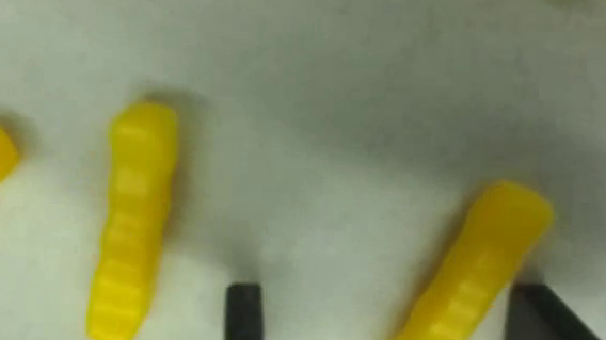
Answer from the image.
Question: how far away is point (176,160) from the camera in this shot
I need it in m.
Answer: 0.161

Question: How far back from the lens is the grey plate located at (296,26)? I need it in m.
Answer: 0.152

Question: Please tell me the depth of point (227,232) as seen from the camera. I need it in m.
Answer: 0.167

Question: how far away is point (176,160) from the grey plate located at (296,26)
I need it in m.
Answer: 0.037

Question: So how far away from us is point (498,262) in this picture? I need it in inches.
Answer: 6.1

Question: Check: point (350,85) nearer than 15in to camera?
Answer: Yes.

